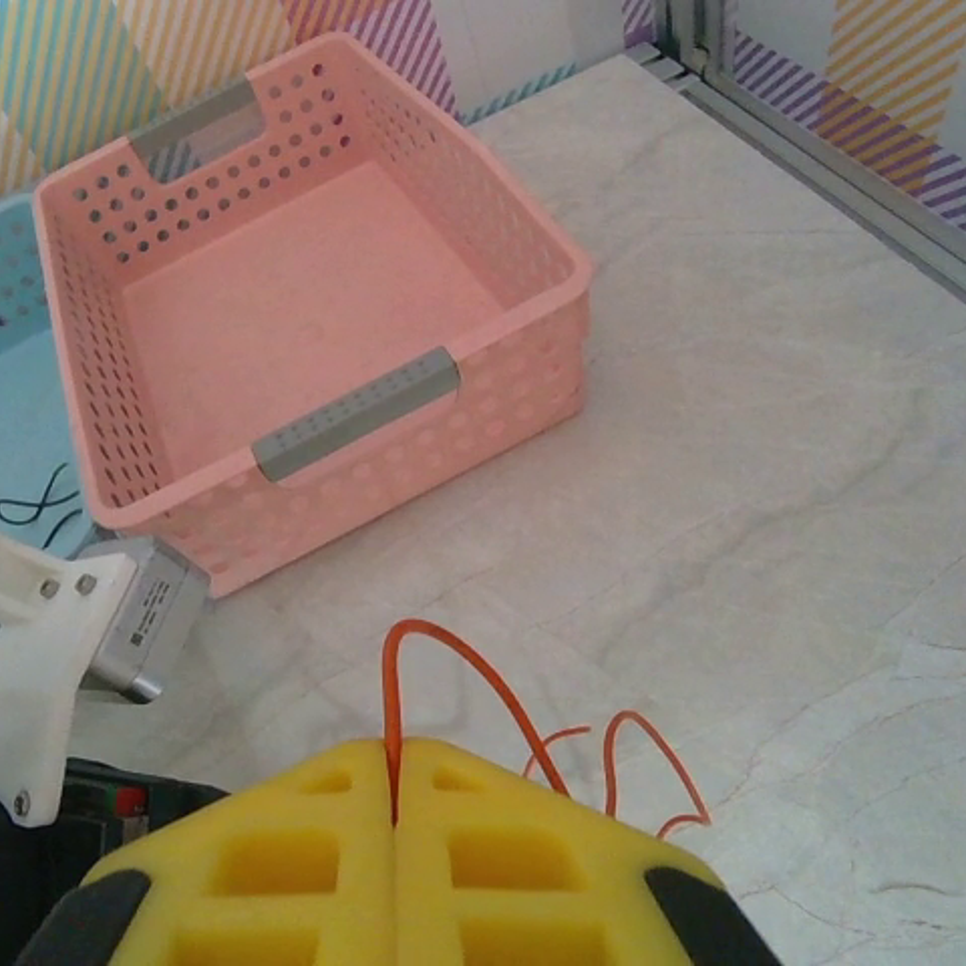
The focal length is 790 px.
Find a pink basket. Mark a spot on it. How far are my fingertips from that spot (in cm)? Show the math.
Where the fingertips would meet: at (393, 784), depth ≈ 9.3 cm
Pink basket: at (312, 327), depth ≈ 44.2 cm
Ahead = object depth - fingertip depth = 44.2 - 9.3 = 34.9 cm
Right of the fingertips ≈ -3.9 cm
Down from the fingertips ≈ -12.4 cm
Straight-line distance = √(ahead² + right² + down²) = √(34.9² + (-3.9)² + (-12.4)²) = 37.2 cm
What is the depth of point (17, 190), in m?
0.49
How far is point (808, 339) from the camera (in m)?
0.34
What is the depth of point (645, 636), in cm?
29.1
